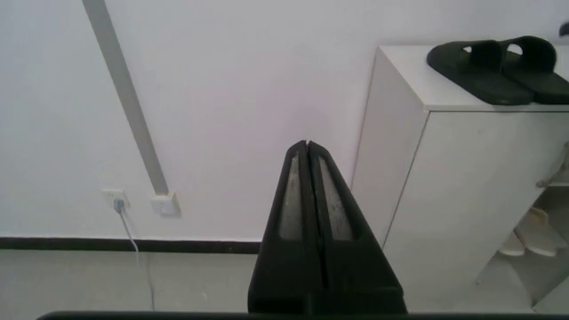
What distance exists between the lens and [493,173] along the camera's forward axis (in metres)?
0.455

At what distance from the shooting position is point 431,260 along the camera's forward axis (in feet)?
2.016

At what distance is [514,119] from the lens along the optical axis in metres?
0.395

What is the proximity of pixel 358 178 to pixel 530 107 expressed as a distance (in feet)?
1.274

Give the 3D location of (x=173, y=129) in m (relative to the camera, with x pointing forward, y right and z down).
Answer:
(0.705, -0.267, -0.084)

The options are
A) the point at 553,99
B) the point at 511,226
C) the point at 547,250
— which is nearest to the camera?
the point at 553,99

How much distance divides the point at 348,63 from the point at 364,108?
11.5cm

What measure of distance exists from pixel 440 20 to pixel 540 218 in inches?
22.22

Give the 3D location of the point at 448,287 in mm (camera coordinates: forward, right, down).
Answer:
(699, 405, 303)

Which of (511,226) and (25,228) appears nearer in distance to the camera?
(511,226)

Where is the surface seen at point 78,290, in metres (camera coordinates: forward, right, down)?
(0.899, -0.644, 0.399)

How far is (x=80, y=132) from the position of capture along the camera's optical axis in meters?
0.710

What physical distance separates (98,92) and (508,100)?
76.8cm

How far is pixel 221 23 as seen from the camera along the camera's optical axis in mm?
570

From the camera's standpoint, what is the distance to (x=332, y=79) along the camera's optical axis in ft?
2.087

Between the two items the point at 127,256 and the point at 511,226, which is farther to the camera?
the point at 127,256

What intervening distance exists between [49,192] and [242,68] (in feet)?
2.261

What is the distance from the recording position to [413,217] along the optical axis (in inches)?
20.35

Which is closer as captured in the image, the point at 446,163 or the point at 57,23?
the point at 446,163

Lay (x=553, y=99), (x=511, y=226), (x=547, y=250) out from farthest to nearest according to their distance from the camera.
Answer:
(x=547, y=250) > (x=511, y=226) > (x=553, y=99)

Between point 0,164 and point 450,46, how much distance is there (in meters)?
1.101

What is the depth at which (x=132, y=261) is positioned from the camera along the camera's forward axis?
3.160ft

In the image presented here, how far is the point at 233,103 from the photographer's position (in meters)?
0.667
